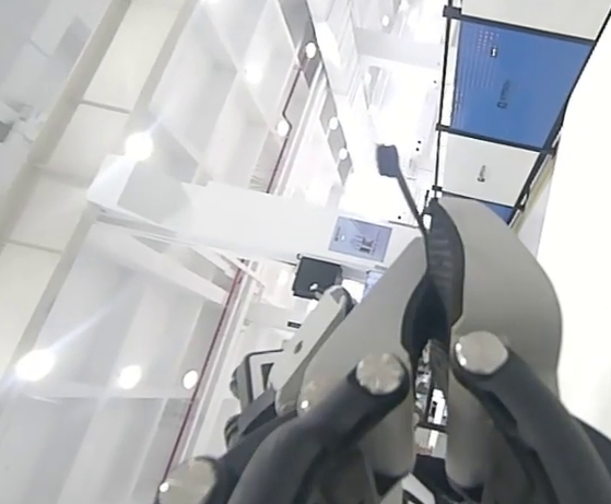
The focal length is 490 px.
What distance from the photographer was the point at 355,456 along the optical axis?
0.268 feet

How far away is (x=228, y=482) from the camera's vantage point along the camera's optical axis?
0.264 ft

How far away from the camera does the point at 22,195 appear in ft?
12.320

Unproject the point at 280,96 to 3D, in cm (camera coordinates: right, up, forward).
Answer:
(-20.6, 162.9, 538.4)

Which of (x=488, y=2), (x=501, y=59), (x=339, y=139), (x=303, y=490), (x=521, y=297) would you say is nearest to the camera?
(x=303, y=490)

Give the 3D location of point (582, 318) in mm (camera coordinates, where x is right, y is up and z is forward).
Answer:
(231, -58, 368)

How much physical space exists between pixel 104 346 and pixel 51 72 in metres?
2.021

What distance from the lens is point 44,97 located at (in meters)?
4.021

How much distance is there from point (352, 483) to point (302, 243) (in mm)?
3651

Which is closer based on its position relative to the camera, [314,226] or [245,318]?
[314,226]

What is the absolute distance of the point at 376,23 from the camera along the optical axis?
5496mm

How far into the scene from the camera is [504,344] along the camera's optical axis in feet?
0.268

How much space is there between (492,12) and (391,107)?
347.8cm

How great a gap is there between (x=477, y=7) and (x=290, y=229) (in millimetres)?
2067

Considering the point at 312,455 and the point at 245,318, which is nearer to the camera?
the point at 312,455

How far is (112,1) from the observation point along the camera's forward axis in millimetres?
3961

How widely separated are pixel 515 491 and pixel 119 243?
4.392 meters

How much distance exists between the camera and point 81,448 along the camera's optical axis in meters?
4.664

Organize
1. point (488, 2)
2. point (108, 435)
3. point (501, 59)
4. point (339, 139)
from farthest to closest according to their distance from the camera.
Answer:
point (339, 139), point (108, 435), point (501, 59), point (488, 2)

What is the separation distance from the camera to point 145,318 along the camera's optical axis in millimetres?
4782

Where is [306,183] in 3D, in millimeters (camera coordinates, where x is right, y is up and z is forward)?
(67, 767, 5642)

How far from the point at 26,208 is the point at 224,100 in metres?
1.730

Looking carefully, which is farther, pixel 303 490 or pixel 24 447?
pixel 24 447
